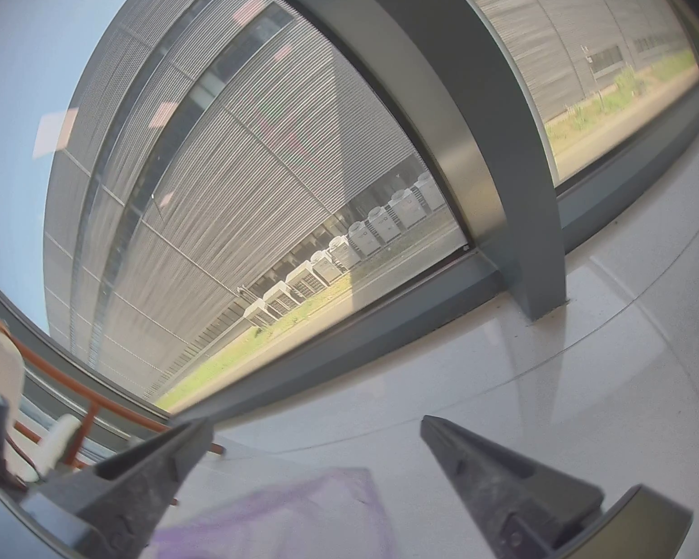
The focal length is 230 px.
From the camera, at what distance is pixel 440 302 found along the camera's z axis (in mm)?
357

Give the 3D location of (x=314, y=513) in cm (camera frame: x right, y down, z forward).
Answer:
(-4.3, 37.6, 26.6)

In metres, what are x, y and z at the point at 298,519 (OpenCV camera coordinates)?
(-0.073, 0.405, 0.268)

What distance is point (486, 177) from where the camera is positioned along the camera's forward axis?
0.19m

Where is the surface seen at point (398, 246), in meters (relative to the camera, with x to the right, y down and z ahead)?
(0.084, -0.057, 0.400)

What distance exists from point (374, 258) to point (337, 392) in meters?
0.27

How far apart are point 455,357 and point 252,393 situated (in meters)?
0.49

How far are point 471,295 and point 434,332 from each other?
8.8cm

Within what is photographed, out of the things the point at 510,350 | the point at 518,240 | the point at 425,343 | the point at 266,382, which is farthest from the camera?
the point at 266,382

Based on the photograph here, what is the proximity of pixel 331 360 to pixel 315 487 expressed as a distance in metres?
0.23

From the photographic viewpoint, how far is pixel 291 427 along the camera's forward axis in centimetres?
43.1

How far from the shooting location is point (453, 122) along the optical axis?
0.17 meters

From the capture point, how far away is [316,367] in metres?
0.44

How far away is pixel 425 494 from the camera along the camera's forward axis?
8.57 inches

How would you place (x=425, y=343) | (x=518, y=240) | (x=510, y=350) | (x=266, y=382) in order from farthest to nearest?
(x=266, y=382), (x=425, y=343), (x=510, y=350), (x=518, y=240)

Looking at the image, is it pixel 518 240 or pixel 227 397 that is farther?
pixel 227 397

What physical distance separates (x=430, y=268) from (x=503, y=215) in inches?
8.29

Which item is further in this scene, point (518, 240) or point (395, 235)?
point (395, 235)

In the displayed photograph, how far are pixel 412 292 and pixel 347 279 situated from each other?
0.390 feet

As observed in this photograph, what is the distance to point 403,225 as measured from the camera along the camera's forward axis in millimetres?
381

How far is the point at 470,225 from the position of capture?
13.52 inches

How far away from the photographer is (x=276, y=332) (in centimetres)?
51.8
